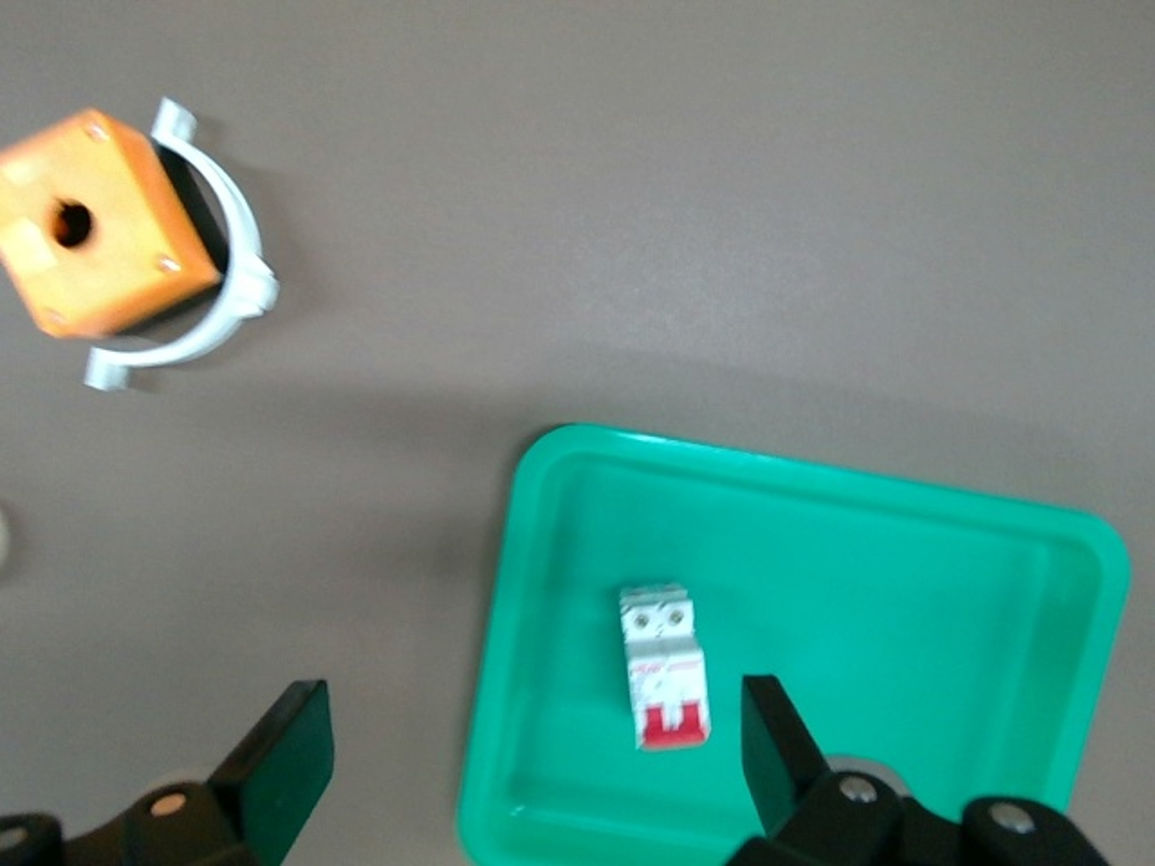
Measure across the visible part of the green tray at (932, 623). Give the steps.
Actual size ≈ 32.6 cm
Edge pixels: (489, 637), (1083, 737)
Size in pixels = √((1083 − 489)² + (737 − 637)²) = 602 px
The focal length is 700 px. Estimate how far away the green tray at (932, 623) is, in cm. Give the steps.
Depth = focal length × actual size ÷ size in pixels = 700 × 32.6 ÷ 602 = 37.9 cm
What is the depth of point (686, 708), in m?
0.331
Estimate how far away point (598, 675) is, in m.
0.401
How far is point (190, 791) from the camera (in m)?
0.107
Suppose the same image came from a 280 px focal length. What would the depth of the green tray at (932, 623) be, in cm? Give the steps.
Depth = focal length × actual size ÷ size in pixels = 280 × 32.6 ÷ 602 = 15.2 cm
